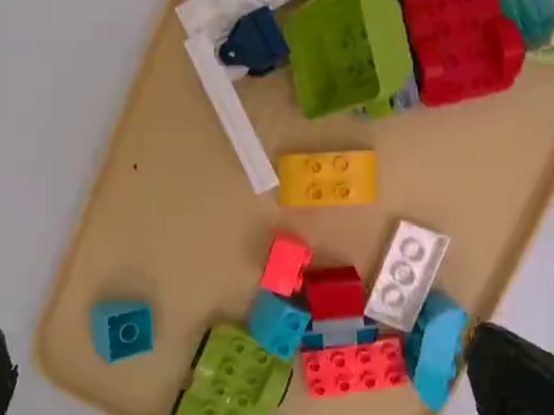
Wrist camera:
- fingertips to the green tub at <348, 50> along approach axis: 18.5cm.
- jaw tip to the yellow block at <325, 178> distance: 20.2cm.
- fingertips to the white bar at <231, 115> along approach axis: 18.8cm.
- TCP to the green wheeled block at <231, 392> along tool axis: 14.2cm.
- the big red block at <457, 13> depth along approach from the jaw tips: 20.6cm.
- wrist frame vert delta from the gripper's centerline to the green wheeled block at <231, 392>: 18.2cm down.
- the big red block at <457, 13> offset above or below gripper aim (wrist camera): 4.1cm up.
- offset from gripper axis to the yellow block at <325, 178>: 5.2cm to the right, 5.2cm down.
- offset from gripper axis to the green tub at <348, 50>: 5.8cm to the right, 2.5cm up.
